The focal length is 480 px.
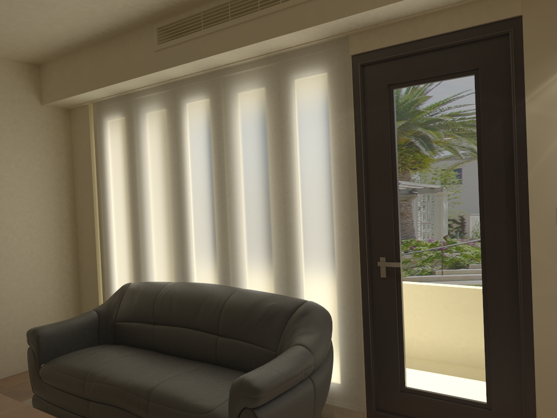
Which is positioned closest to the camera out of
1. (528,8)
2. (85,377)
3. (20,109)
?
(528,8)

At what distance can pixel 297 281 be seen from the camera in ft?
11.3

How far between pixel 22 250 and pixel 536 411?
14.6ft

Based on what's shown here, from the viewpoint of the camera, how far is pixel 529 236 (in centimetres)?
259

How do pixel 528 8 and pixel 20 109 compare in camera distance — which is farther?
pixel 20 109

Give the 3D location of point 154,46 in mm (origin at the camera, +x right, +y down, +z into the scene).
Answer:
(-978, -1284, 3814)

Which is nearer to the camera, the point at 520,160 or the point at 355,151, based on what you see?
the point at 520,160

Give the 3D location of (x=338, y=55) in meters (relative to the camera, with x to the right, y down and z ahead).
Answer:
(0.39, -1.01, 3.19)

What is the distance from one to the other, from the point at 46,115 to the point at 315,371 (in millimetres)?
3784

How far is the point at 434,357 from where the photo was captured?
2975 millimetres

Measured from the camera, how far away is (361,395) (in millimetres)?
3197

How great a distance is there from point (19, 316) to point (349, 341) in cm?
328

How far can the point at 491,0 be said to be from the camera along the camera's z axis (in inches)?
104

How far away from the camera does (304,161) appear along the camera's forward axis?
338 centimetres

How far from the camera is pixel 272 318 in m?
3.15

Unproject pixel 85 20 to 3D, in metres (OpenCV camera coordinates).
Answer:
(-1.50, -1.46, 3.75)

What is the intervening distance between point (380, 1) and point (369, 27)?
304 mm

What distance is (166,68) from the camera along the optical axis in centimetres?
376

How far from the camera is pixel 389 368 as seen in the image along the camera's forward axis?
312 centimetres

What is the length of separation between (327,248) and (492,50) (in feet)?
5.12

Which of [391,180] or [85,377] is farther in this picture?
[85,377]

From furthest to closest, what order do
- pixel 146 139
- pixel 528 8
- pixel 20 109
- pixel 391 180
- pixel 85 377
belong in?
1. pixel 20 109
2. pixel 146 139
3. pixel 85 377
4. pixel 391 180
5. pixel 528 8

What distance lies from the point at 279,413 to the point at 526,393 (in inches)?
53.1
